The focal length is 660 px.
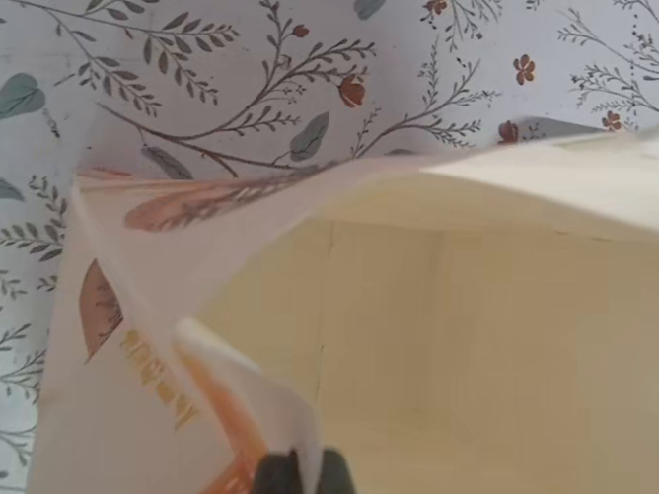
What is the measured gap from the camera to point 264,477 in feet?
0.302

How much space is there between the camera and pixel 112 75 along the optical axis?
1.027 feet

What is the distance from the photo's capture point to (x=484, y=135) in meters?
0.397

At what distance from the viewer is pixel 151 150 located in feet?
1.067

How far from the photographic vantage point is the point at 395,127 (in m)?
0.375

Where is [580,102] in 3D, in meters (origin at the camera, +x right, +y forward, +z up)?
(0.159, 0.422, 0.089)

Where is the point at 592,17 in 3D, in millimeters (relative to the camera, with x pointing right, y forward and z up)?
(169, 418, 141)

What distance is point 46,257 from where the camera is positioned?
12.36 inches

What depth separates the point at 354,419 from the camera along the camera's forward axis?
1.104ft

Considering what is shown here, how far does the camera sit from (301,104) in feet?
1.152

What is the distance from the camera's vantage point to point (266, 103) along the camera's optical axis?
0.344 m
